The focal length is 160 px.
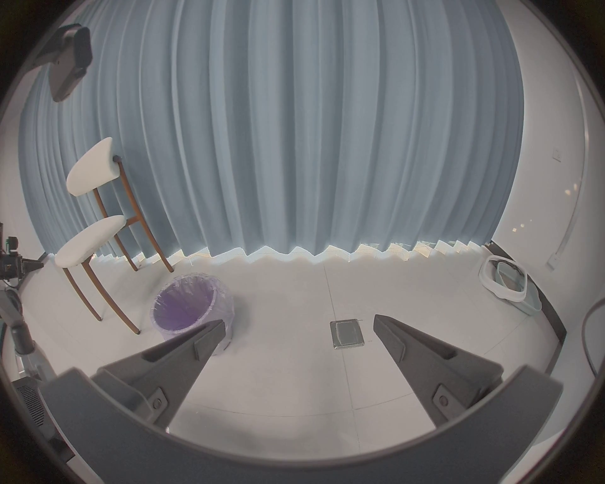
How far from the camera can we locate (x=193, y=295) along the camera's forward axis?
509mm

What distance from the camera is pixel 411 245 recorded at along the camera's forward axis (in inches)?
36.45

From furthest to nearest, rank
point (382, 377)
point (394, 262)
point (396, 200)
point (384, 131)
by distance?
point (394, 262), point (396, 200), point (384, 131), point (382, 377)

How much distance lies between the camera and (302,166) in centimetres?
70.2

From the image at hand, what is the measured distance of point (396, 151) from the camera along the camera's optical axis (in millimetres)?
625

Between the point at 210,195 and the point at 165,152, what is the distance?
329 mm

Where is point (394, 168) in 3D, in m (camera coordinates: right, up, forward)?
(0.444, 0.354, 0.673)

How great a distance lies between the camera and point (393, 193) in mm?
749

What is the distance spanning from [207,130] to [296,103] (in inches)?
16.21

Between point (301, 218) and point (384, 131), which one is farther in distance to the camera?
point (301, 218)

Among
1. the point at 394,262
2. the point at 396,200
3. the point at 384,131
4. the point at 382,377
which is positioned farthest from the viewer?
the point at 394,262

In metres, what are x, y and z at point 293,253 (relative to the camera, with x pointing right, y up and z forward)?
(-0.053, -0.067, 0.985)

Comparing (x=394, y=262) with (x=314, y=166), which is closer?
(x=314, y=166)

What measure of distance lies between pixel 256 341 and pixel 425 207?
1059 millimetres

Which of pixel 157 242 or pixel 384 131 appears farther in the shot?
pixel 157 242

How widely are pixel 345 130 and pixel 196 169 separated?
27.29 inches

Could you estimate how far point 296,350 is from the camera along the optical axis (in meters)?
0.523

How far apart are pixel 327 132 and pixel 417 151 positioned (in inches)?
17.46

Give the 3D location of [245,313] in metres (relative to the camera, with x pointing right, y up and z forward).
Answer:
(-0.244, -0.304, 0.651)

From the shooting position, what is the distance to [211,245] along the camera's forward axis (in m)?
0.869

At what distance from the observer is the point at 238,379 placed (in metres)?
0.426

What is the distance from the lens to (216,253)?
911 millimetres

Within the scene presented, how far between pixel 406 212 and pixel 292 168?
654 millimetres
